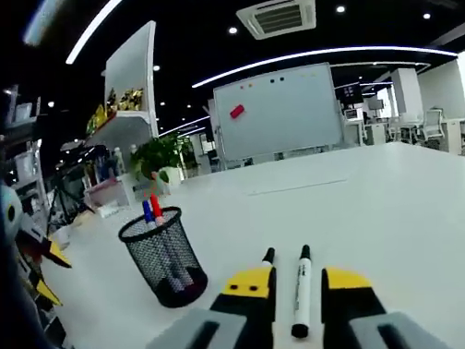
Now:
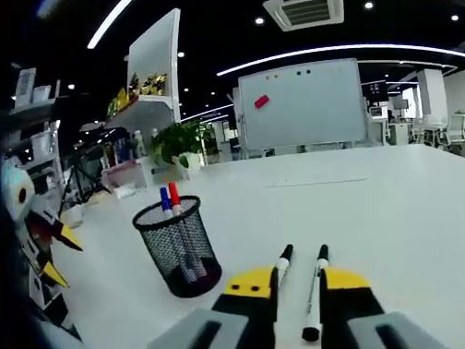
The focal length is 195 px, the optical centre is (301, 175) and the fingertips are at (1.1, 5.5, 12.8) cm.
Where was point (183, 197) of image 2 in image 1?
[164, 209]
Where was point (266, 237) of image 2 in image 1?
[248, 243]
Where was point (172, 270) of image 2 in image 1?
[159, 281]
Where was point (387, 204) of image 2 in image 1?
[366, 202]
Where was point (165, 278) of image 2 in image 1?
[153, 288]
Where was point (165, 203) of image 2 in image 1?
[148, 216]
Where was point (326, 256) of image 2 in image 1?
[308, 255]
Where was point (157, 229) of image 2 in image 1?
[142, 240]
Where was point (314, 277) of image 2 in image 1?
[298, 276]
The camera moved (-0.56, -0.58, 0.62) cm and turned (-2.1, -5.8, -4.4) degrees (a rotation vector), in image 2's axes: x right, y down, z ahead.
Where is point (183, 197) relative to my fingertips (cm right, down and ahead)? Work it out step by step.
Match in image 1: (164, 209)
Lens distortion: too large to triangulate
Depth by eye ~ 21.5 cm
Right of the camera ~ -15.2 cm
Down from the camera ~ 2.8 cm
From the fingertips = (right, down, depth) - fingertips = (-15.2, 2.8, 21.5) - (1.1, 5.5, 12.8) = (-16.3, -2.7, 8.7) cm
Would the fingertips close on that exact spot? no
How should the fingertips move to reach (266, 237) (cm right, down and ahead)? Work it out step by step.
Match in image 1: (248, 243)
Lens distortion: small
Without the rotation = (248, 243) rotated by (2.1, 5.8, 4.4) degrees = (265, 230)
Disparity in y = 230 - 237 = -7 px, too small to triangulate
Depth by eye ~ 28.5 cm
Right of the camera ~ -5.5 cm
Down from the camera ~ 9.6 cm
From the fingertips = (right, down, depth) - fingertips = (-5.5, 9.6, 28.5) - (1.1, 5.5, 12.8) = (-6.6, 4.1, 15.7) cm
Would the fingertips close on that exact spot? no
